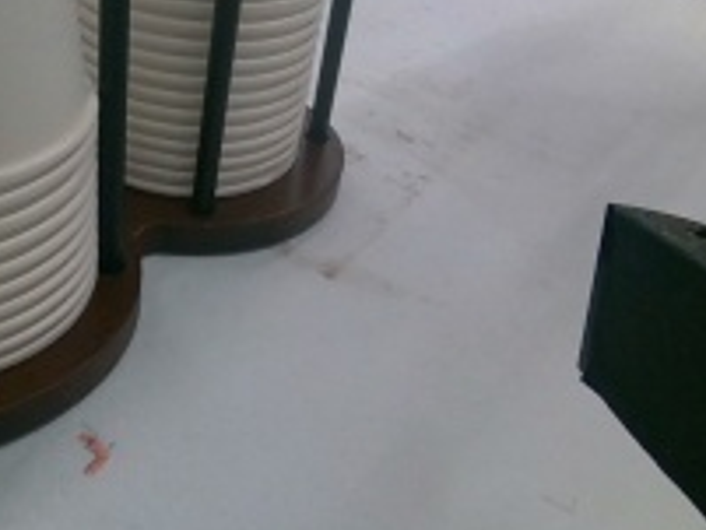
The spot at <497, 40> appears at a camera distance of 428 millimeters.
The spot at <461, 286> appears at a camera distance of 239 millimeters.
The spot at <289, 465> appears at a camera distance of 171 millimeters.
